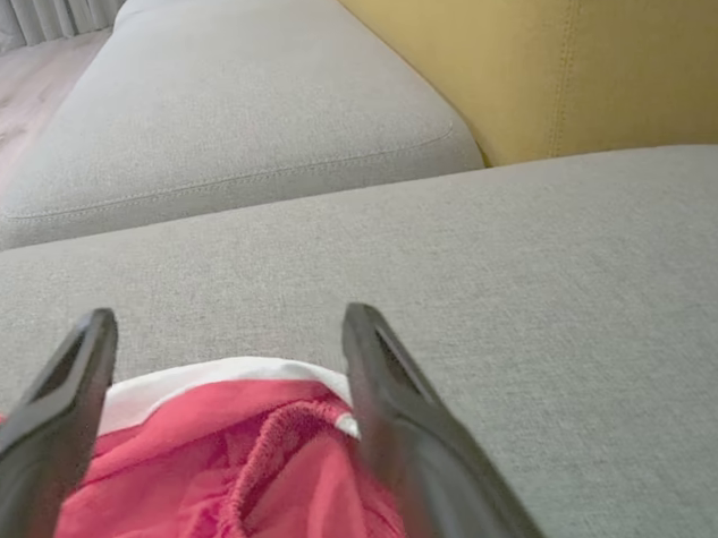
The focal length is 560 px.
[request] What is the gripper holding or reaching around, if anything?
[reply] Pinkish-red fabric with a white edge
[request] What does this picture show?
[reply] Two dark gripper fingers are positioned around a pinkish-red and white piece of fabric on a grey upholstered sofa, with a yellow upholstered section behind.
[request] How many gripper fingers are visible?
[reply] Two
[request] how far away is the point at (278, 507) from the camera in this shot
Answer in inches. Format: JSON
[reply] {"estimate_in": 7.7}
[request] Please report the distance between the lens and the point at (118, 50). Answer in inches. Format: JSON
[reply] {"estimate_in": 40.1}
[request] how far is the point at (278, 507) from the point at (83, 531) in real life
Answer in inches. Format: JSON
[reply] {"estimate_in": 3.0}
